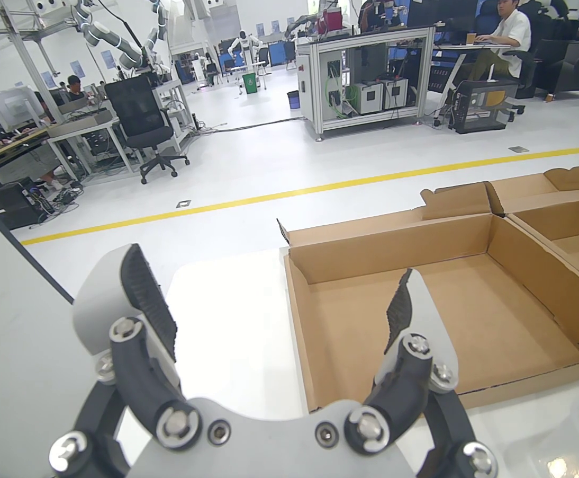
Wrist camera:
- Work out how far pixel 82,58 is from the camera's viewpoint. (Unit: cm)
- 379.2 cm
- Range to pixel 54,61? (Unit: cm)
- 337.1 cm
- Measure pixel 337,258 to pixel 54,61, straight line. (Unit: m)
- 5.321 m
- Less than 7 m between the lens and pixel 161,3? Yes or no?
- Yes
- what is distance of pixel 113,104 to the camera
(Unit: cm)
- 263.7 cm
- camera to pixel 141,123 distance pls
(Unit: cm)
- 280.3 cm
